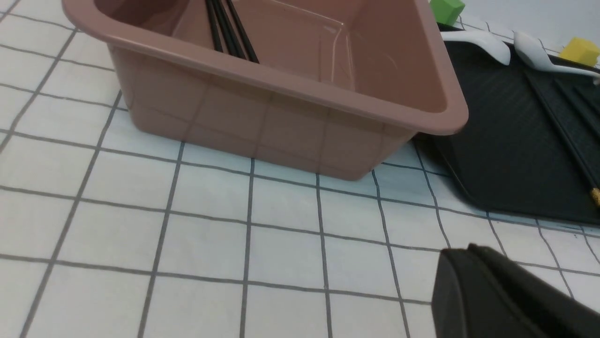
what is distance between the box at 281,126 and the spot at pixel 121,312
(Unit: centimetres) Answer in a sentence.
Going straight from the box at 281,126 to the spot at pixel 121,312 covers 13.1cm.

how far behind the spot at pixel 216,298, depth-wise, is the box at 281,126? (Unit: centimetres) Answer in a sentence.
The box at 281,126 is more remote from the camera than the spot at pixel 216,298 by 3.6cm.

Does the gap between the lens and the spot at pixel 124,38 exceed 39cm? (yes/no)
No.

dist the spot at pixel 216,298 to the spot at pixel 124,38? (Unit: centimetres) Answer in a sentence.
From the spot at pixel 216,298 to the spot at pixel 124,38 it is 13.4cm.

The spot at pixel 553,175 — depth? (Unit: centimetres) Tell me briefly.
The spot at pixel 553,175 sits 39.2cm from the camera.

How much is the distance from the spot at pixel 312,67 to the spot at pixel 463,301? (Unit: centimetres) Answer in a sentence.
Measured in 3D, the distance from the spot at pixel 312,67 to the spot at pixel 463,301 is 33.2cm.

Ranking the spot at pixel 121,312 and the spot at pixel 366,259 by distance from the camera, which comes out farther? Answer in a sentence.
Of the spot at pixel 121,312 and the spot at pixel 366,259, the one sitting further away is the spot at pixel 366,259.

